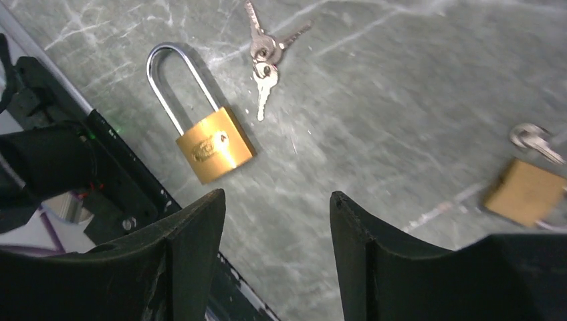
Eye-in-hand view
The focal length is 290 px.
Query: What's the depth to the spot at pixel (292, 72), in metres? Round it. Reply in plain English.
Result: Measured from the camera, the spot at pixel (292, 72) is 0.21m away.
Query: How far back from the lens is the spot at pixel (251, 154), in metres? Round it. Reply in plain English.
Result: In this image, the depth of the spot at pixel (251, 154) is roughly 0.23m.
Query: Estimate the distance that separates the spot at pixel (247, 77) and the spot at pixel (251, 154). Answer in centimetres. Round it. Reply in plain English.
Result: The straight-line distance between the spot at pixel (247, 77) and the spot at pixel (251, 154) is 6cm.
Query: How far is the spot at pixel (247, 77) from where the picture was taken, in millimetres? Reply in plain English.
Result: In camera coordinates, the spot at pixel (247, 77) has a depth of 224mm.
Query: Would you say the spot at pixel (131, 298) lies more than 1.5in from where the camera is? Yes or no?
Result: Yes.
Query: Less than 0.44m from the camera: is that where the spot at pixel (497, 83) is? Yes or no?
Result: Yes.
